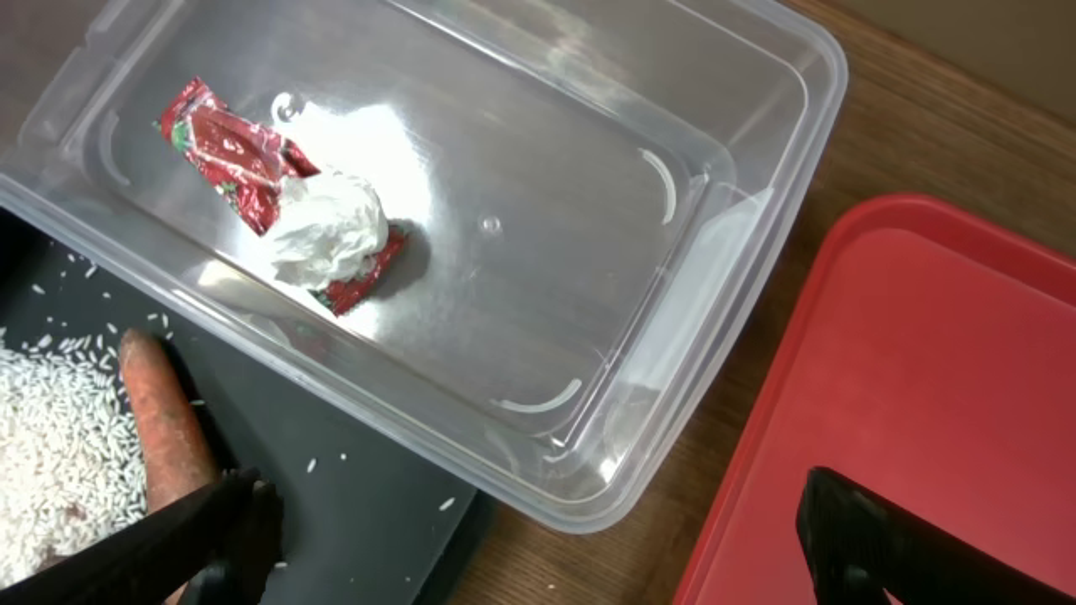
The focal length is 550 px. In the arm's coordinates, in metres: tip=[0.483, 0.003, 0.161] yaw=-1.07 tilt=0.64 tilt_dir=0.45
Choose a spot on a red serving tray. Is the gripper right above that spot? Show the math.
Red serving tray: at (917, 397)
Where the gripper would land: (523, 439)
Gap right in the image ≈ 0.195 m
Gap up in the image ≈ 0.020 m
Image right, in the arm's axes = (cos(yaw), sin(yaw)) = (cos(-1.07), sin(-1.07)) = (0.480, -0.877)
Image up, in the arm's axes = (-sin(yaw), cos(yaw)) = (0.877, 0.480)
Move = gap right × image right + gap up × image up = 0.195 × (0.480, -0.877) + 0.020 × (0.877, 0.480) = (0.111, -0.161) m
New position = tip + move = (0.483, 0.003) + (0.111, -0.161) = (0.594, -0.158) m
Length of the move = √(0.111² + (-0.161)²) = 0.196 m
Lined up (within 0.02 m)? 0.196 ≥ 0.02, so no
